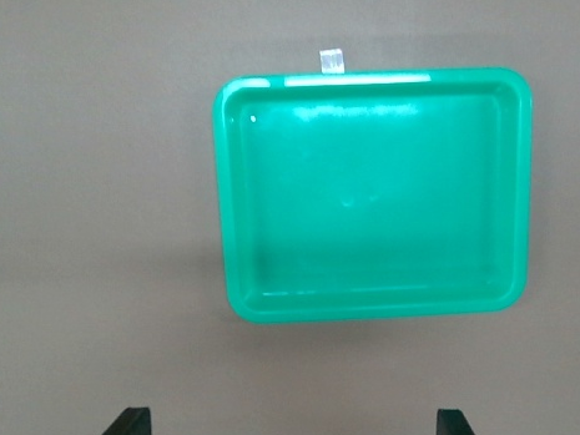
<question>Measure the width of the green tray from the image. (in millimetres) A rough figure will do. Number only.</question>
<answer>328</answer>
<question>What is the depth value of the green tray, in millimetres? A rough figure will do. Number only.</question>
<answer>538</answer>
